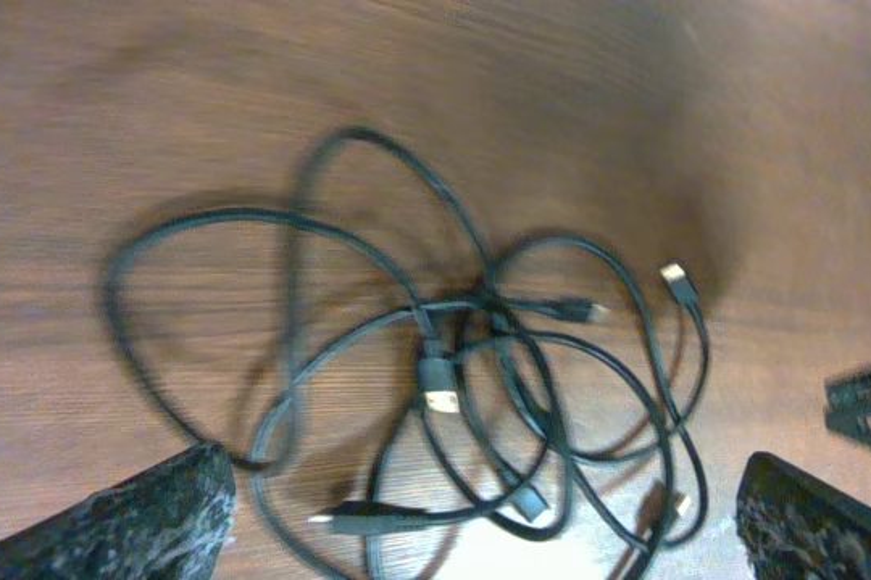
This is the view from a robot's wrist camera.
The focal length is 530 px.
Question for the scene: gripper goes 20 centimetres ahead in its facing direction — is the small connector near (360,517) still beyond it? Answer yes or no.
no

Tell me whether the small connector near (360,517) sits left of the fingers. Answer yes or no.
yes

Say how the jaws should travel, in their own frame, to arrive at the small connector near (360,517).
6.2 centimetres to the left, 12.6 centimetres down and 9.8 centimetres forward

